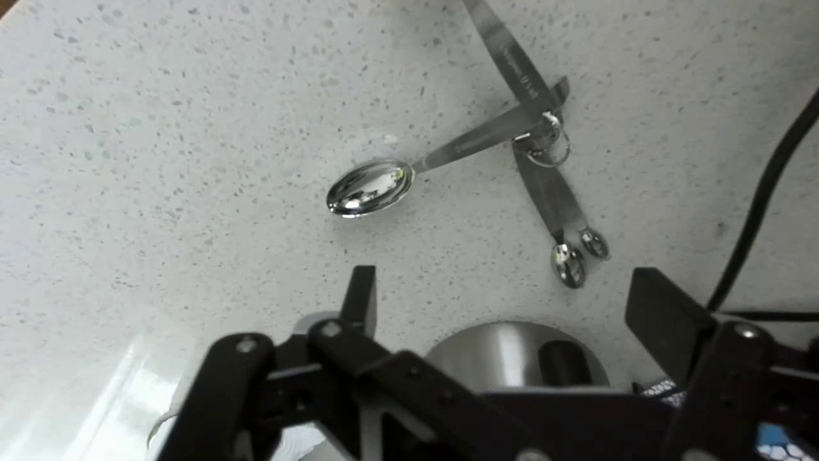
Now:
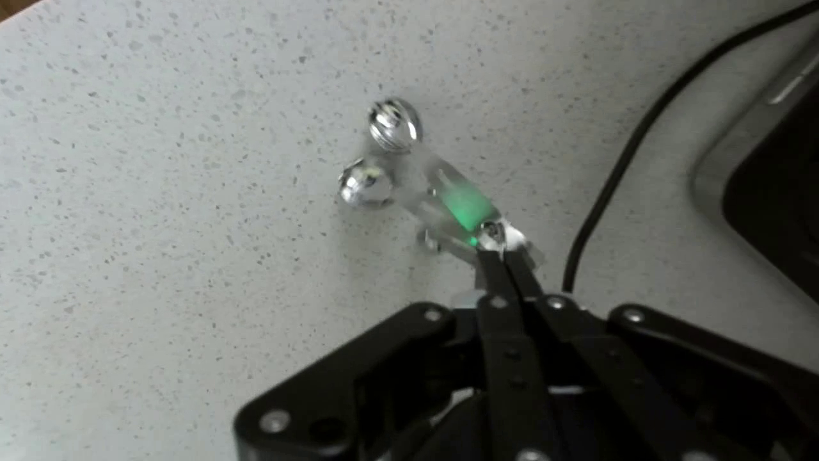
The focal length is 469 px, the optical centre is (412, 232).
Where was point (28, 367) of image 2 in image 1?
[182, 293]
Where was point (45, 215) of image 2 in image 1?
[171, 152]
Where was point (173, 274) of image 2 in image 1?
[300, 203]
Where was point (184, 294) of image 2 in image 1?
[313, 222]
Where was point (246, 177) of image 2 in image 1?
[367, 93]
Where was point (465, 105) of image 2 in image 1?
out of view
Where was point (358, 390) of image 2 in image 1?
on the gripper
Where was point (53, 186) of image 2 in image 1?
[172, 121]
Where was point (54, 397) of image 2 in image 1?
[208, 317]
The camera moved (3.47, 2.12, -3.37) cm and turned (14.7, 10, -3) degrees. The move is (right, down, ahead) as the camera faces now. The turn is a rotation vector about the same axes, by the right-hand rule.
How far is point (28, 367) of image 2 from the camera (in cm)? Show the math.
In image 1: (182, 293)
Lens distortion: small
With the camera's turn undone = (182, 293) rotated by (-14.7, -10, 3) degrees = (40, 421)
Shift in y = 421 − 367 = 54 px
Pixels from centre = 421 − 232 = 189 px
Depth = (focal length × move down − pixels from centre × move ahead) ÷ shift = (469 × 2.12 − 189 × (-3.37)) ÷ 54 = (994.28 − (-636.93)) ÷ 54 = 1631.21 ÷ 54 = 30.2 cm
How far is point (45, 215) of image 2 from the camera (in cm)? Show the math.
In image 1: (171, 152)
Lens distortion: small
With the camera's turn undone = (171, 152) rotated by (-14.7, -10, 3) degrees = (63, 255)
Shift in y = 255 − 215 = 40 px
Pixels from centre = 255 − 232 = 23 px
Depth = (focal length × move down − pixels from centre × move ahead) ÷ shift = (469 × 2.12 − 23 × (-3.37)) ÷ 40 = (994.28 − (-77.51)) ÷ 40 = 1071.79 ÷ 40 = 26.8 cm
